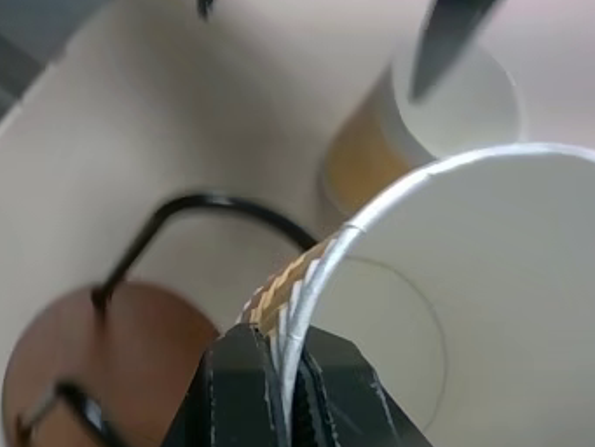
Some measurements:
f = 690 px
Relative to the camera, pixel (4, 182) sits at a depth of 0.295 m.
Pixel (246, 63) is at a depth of 0.382 m.
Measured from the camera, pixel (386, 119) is 0.321 m away.
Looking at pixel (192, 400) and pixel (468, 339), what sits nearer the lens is pixel (192, 400).
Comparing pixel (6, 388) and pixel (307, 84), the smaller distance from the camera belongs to pixel (6, 388).
